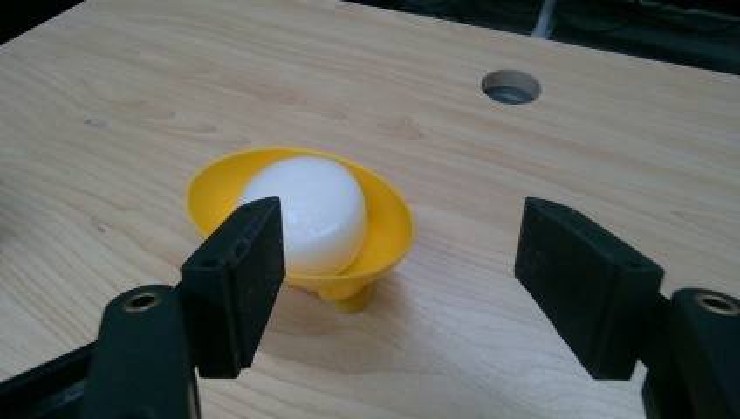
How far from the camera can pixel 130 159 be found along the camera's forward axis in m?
0.307

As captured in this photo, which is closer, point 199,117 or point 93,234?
point 93,234

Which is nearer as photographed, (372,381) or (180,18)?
(372,381)

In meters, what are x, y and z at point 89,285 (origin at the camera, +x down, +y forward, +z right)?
(0.048, 0.239, -0.177)

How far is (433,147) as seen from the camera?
0.292m

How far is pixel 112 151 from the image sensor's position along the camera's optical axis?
31.6 centimetres

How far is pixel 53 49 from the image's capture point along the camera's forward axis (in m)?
0.424

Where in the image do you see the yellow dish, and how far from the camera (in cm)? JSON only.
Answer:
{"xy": [388, 222], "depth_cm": 20.1}

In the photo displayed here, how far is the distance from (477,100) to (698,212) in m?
0.173

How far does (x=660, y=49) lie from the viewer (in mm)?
1717

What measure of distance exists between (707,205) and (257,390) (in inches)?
11.80

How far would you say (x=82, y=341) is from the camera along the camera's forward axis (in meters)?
0.217

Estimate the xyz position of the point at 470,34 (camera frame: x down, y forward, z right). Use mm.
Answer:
(-183, 390, 105)

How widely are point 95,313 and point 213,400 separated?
0.099 m

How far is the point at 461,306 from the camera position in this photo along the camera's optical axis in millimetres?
214

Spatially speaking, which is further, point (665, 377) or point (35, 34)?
point (35, 34)

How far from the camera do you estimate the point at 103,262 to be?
0.249 metres

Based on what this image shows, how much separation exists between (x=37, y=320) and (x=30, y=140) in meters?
0.194
